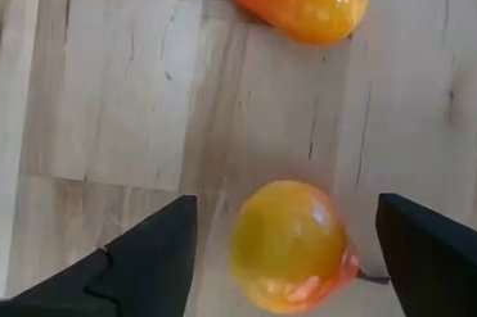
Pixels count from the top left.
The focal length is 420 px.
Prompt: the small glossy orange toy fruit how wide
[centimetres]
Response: 3.1cm

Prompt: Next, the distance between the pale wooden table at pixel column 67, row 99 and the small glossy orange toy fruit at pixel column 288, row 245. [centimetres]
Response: 7.1cm

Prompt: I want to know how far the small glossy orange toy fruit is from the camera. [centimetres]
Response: 9.8cm

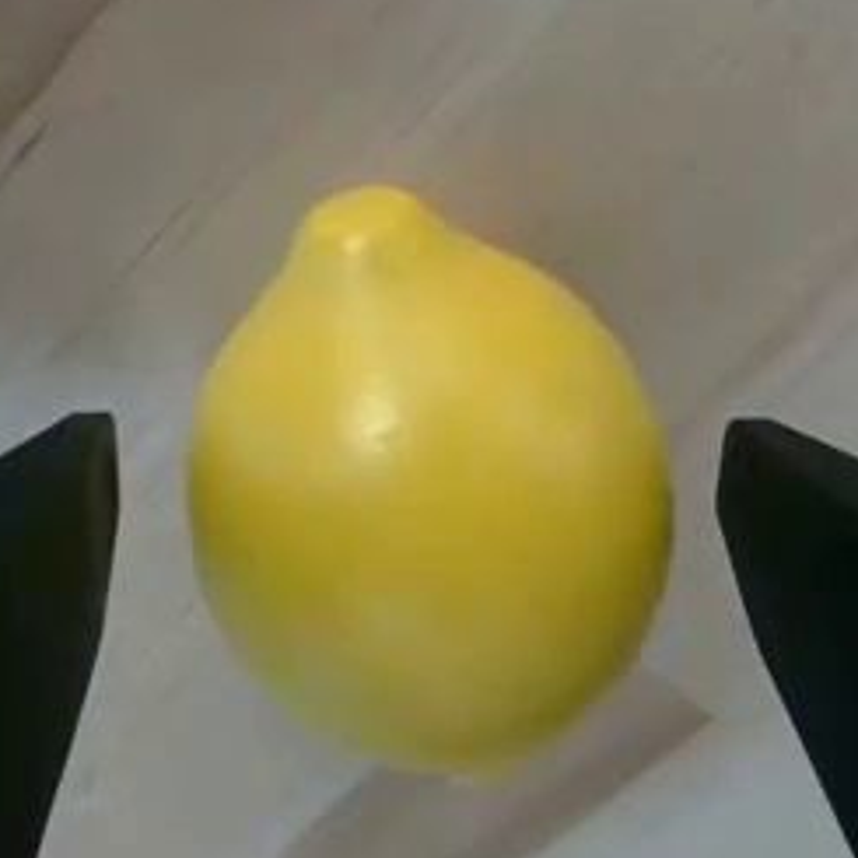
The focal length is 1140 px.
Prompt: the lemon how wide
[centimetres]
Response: 4.4cm

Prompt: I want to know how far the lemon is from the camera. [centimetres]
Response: 8.7cm

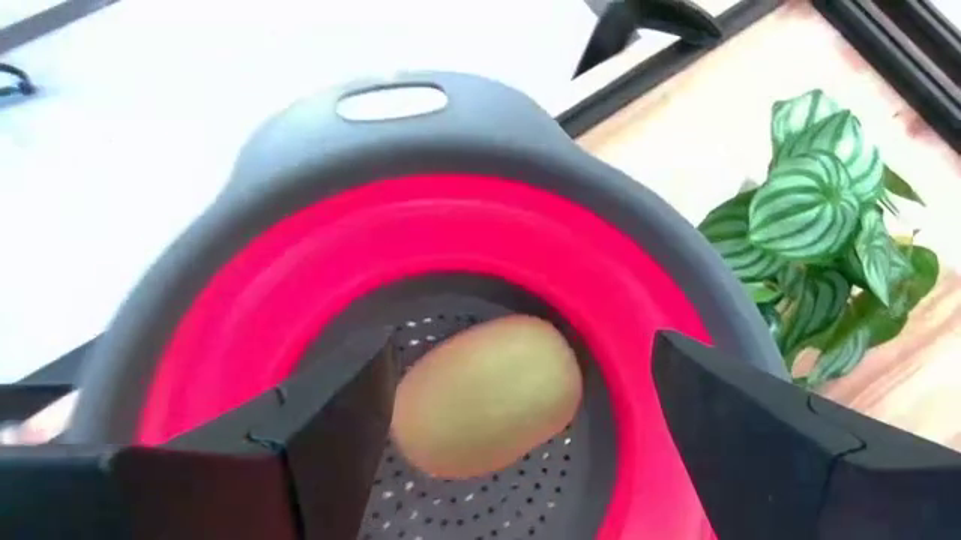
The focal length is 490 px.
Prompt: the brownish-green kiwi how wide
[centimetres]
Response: 4.8cm

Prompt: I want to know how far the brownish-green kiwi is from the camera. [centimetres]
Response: 16.4cm

